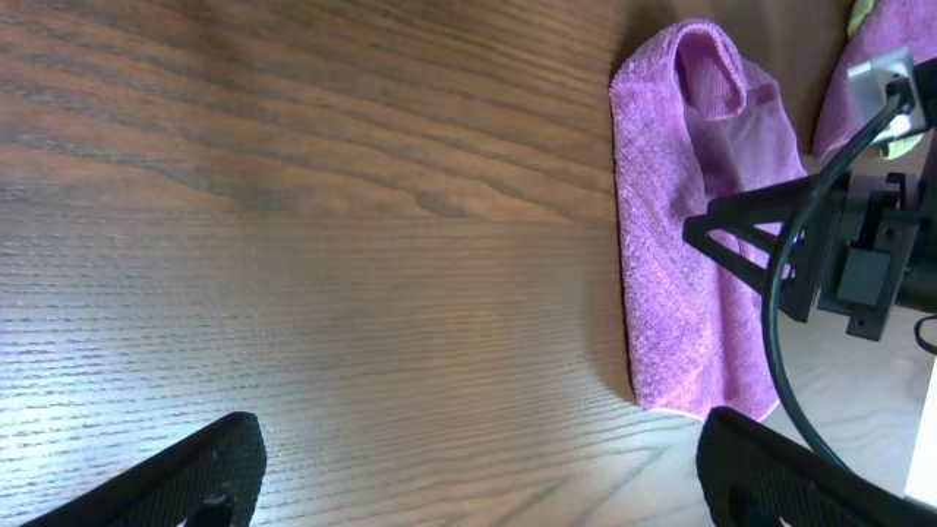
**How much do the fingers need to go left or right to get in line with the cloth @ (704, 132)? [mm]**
Measured left/right from the fingertips, the cloth @ (704, 132) sits 159 mm right.

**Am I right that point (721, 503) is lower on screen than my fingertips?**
Yes.

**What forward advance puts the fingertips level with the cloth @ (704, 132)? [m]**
The forward distance from the fingertips along the gripper's pointing direction to the cloth @ (704, 132) is 0.261 m.

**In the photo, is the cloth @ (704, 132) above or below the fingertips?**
The cloth @ (704, 132) appears above the fingertips in the photo.

